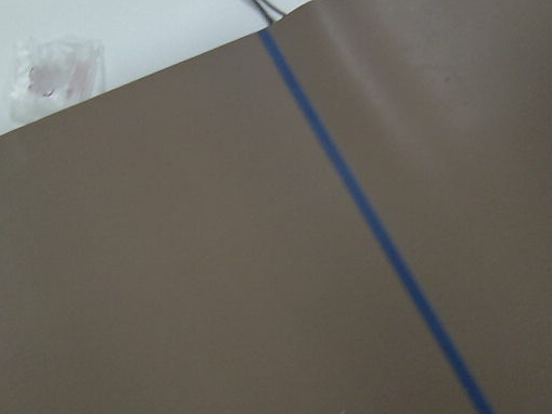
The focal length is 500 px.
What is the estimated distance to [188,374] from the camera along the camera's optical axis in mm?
366

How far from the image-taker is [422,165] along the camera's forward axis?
409 mm

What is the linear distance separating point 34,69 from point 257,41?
0.913 feet

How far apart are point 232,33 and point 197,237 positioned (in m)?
0.279

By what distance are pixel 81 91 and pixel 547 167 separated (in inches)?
18.21

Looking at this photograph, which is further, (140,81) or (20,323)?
(140,81)

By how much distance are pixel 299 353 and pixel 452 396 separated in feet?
0.370

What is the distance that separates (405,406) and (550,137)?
0.811ft

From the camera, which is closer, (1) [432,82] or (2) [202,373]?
(2) [202,373]

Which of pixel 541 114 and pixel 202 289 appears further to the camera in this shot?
pixel 541 114

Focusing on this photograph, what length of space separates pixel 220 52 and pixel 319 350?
26.5 cm

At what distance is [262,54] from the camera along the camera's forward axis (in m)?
0.442

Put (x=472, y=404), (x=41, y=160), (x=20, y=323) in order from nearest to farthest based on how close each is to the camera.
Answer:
(x=472, y=404) → (x=20, y=323) → (x=41, y=160)

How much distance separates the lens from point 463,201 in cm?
39.9

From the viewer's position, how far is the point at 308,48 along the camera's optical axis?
1.448 ft

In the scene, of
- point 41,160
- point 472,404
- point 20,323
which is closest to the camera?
point 472,404

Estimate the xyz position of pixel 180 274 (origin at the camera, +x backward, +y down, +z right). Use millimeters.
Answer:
(-388, 53, -74)

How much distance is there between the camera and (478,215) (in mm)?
396

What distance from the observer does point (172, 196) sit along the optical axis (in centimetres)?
40.7

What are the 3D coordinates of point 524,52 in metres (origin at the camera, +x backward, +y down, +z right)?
(-0.437, -0.133, 0.214)

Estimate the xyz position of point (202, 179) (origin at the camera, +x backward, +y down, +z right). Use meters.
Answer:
(-0.411, -0.022, -0.060)

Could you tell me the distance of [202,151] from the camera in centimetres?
41.8

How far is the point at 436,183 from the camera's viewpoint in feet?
1.326
